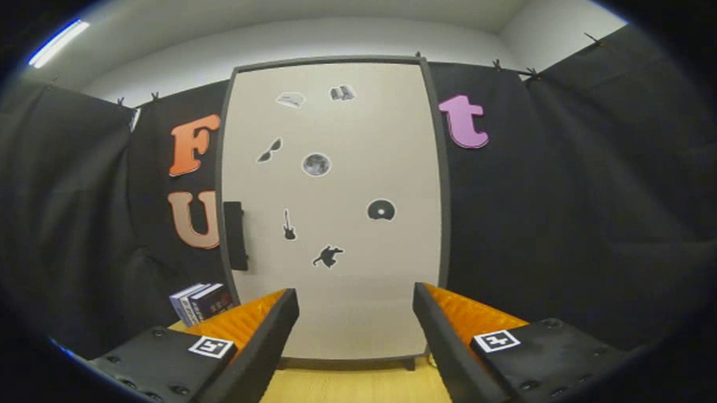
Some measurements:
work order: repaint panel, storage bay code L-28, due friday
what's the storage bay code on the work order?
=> the storage bay code is L-28.
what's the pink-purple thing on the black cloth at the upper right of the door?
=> a letter t
Tell me whether the spot at (x=192, y=127) is closer to the camera than the dark upright handle at pixel (x=234, y=236). (Y/N)
=> N
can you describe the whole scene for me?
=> a pale door with a dark frame stands in the middle, covered with a few black and white stickers. black cloth hangs on both sides with some big colourful letters on it, and a few books sit at the lower left. two gripper fingers with orange parts reach in from the bottom.
Could you estimate how far the spot at (x=296, y=193) is from the camera? Answer in mm.
=> 420 mm
Which of these two is further from the camera: the cabinet door at pixel (x=333, y=224), the books at pixel (x=200, y=301)?
=> The books
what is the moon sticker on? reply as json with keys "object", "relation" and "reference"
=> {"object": "moon sticker", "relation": "on", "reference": "pale door"}
